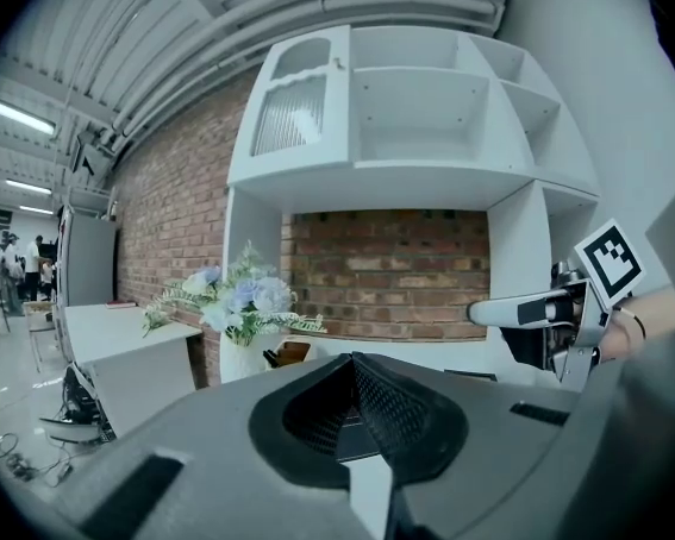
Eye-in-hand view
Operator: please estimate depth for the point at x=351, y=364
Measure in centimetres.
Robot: 10.1 centimetres.
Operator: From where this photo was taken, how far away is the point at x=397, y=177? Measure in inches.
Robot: 13.2 inches.
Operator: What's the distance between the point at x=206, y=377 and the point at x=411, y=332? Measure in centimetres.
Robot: 106.3 centimetres.
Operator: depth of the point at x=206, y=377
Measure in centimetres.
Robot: 78.6 centimetres.
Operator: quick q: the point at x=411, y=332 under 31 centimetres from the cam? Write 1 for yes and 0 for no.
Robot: 0
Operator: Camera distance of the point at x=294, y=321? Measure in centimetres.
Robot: 23.5 centimetres.
